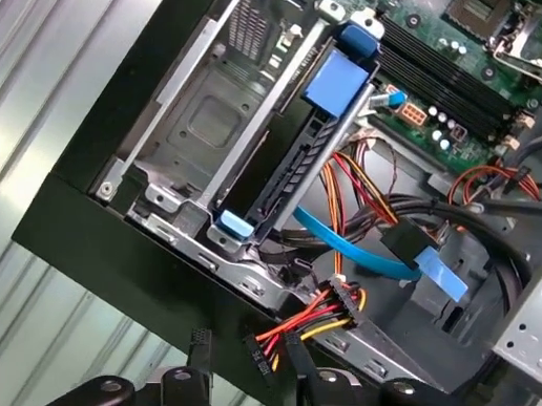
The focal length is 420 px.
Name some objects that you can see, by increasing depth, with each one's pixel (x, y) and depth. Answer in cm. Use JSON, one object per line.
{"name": "black power connector", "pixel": [407, 239], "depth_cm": 15.5}
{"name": "black ram slot", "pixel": [397, 39], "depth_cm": 33.0}
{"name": "black ram slot", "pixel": [482, 125], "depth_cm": 33.3}

